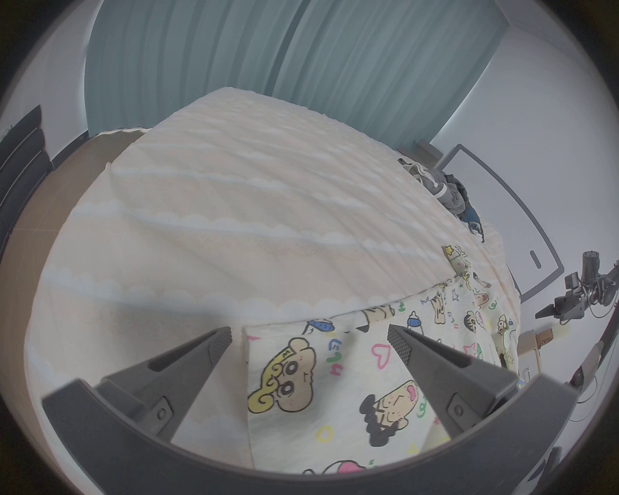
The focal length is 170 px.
**Depth reading at pixel column 372, row 241?
1) 5.3 in 2) 8.1 in**
2) 8.1 in

**Less than 9 in from the camera: is that where pixel column 338, row 313 is?
1) Yes 2) No**
1) Yes

**Which of pixel column 229, row 391 and pixel column 288, row 182 is at the front, depth-wise?
1) pixel column 288, row 182 2) pixel column 229, row 391**
2) pixel column 229, row 391

**How far do you reckon pixel column 451, row 288 is from pixel column 372, row 241?
1) 9.5 in 2) 19.4 in 3) 13.6 in 4) 6.6 in**
4) 6.6 in

**Which is farther out, pixel column 451, row 288 or pixel column 331, row 109?
1) pixel column 331, row 109 2) pixel column 451, row 288**
1) pixel column 331, row 109

**Depth of pixel column 215, row 170 from the viewer?
1) 7.1 in 2) 3.6 in 3) 26.4 in 4) 13.6 in**
1) 7.1 in

